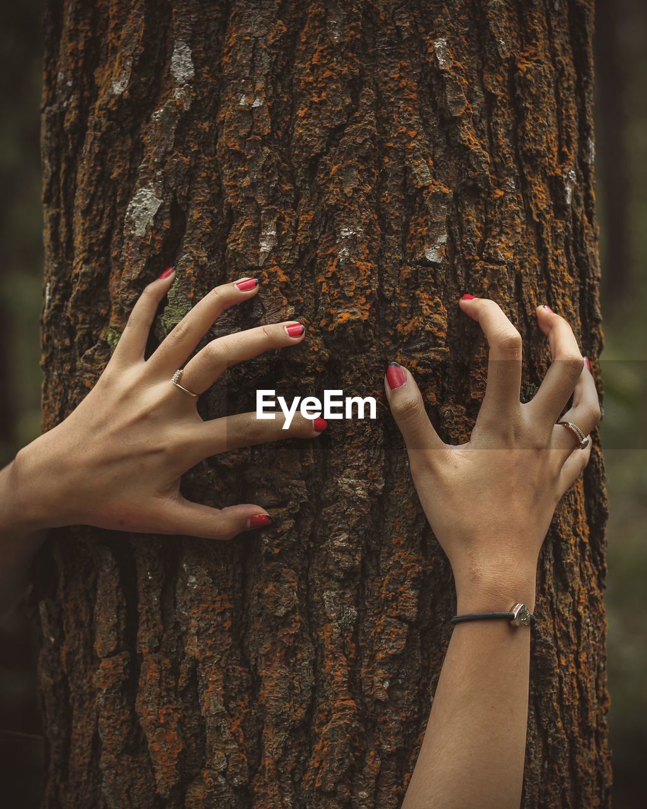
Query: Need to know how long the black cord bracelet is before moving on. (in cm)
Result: Based on the photo, the length of the black cord bracelet is estimated at 5.8 centimeters.
